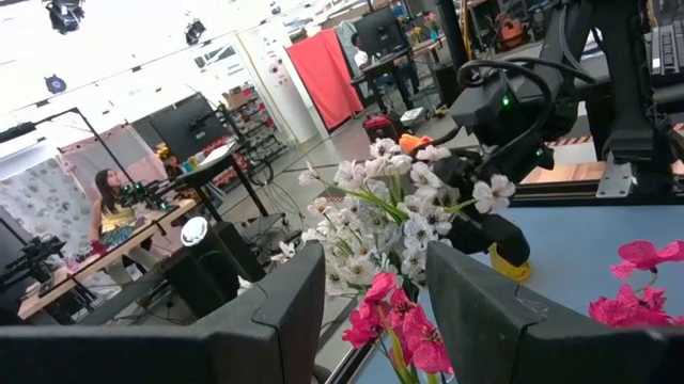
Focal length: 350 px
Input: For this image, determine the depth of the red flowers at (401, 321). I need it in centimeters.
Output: 21.5 centimeters
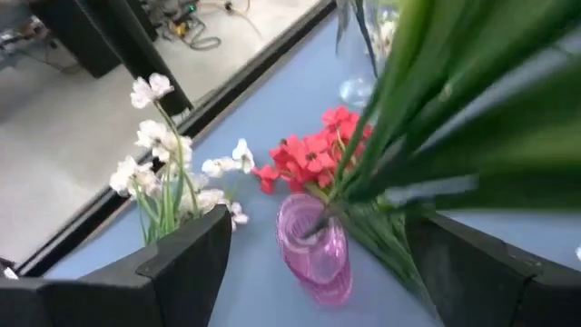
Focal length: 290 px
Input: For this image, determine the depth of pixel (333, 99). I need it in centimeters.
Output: 35.7 centimeters
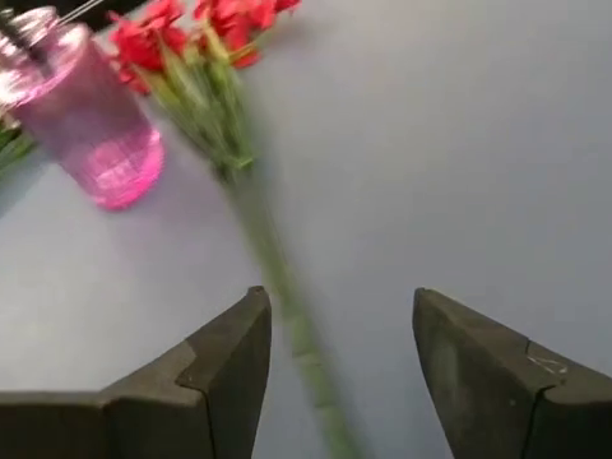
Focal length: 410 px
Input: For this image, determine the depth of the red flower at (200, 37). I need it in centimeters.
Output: 25.9 centimeters
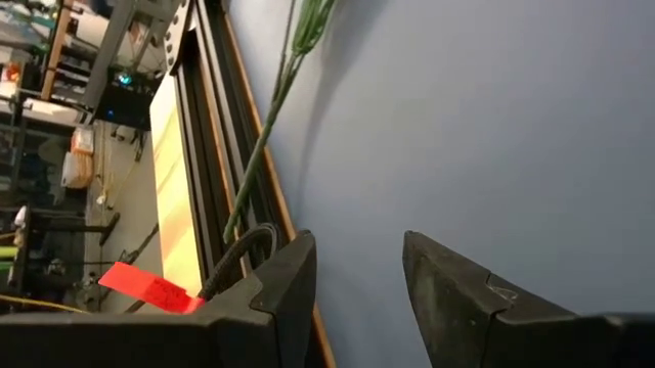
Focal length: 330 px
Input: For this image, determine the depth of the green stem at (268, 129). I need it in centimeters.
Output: 18.9 centimeters
